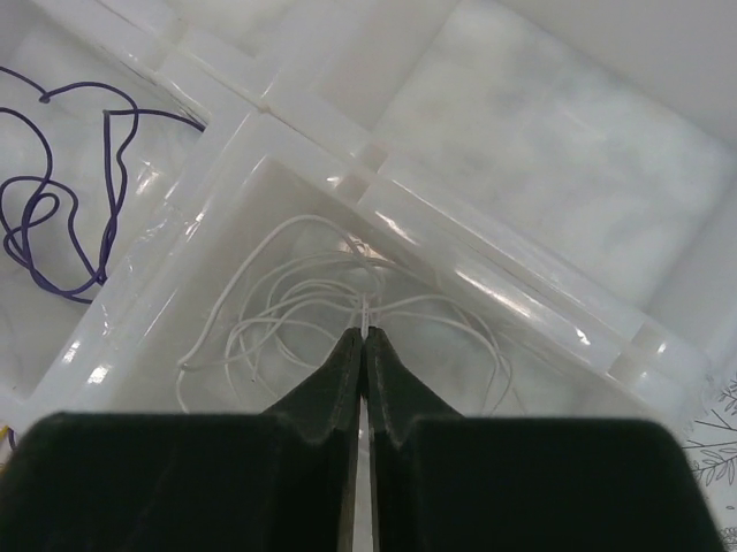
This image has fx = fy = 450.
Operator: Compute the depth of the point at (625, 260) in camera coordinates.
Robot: around 193 mm
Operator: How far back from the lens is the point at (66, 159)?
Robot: around 209 mm
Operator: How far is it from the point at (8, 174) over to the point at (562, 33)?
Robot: around 262 mm
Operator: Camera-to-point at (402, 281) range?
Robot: around 198 mm
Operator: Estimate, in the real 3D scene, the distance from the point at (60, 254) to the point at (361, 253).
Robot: around 146 mm
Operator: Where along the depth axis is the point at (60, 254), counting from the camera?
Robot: around 216 mm
